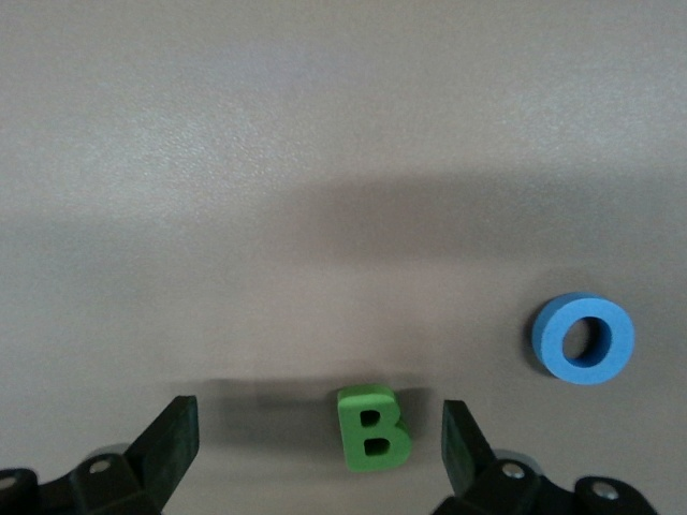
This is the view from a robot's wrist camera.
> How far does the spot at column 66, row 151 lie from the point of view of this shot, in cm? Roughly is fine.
14 centimeters
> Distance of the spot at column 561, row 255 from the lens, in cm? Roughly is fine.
15 centimeters
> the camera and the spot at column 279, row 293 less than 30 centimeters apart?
Yes
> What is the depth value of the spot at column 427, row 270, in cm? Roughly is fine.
15 centimeters
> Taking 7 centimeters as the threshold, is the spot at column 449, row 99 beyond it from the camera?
Yes
